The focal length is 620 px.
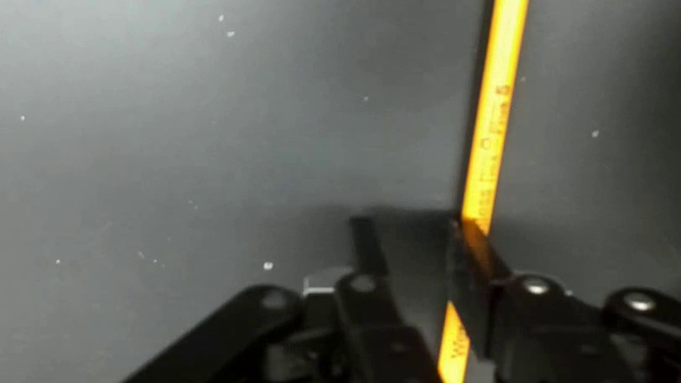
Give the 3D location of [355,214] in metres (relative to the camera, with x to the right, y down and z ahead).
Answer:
(0.004, 0.007, 0.182)

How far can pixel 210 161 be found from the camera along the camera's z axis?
18.0 cm

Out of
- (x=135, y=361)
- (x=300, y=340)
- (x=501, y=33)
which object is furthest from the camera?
(x=135, y=361)

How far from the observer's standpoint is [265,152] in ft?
0.585

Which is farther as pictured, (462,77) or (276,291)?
(462,77)

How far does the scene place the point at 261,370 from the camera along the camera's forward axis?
11.3 cm

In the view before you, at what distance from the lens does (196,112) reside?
17.6cm

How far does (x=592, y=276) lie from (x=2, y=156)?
7.10 inches

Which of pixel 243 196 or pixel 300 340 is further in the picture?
pixel 243 196

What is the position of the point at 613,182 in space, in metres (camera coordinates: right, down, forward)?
(0.076, -0.003, 0.176)

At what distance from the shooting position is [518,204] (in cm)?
17.9

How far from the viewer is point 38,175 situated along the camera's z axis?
0.184m

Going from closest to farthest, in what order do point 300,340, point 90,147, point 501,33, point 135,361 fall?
point 300,340
point 501,33
point 90,147
point 135,361

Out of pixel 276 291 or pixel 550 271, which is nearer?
pixel 276 291

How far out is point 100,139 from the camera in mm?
180

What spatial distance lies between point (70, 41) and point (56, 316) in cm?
9.0

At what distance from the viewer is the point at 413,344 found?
0.101 meters

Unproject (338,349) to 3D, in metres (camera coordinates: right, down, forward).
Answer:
(-0.001, 0.031, 0.121)

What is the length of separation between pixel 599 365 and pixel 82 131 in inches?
5.89

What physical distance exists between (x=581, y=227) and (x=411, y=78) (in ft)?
0.214

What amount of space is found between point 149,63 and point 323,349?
0.325 ft

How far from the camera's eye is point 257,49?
17.0 cm

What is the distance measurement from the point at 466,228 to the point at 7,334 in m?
0.155
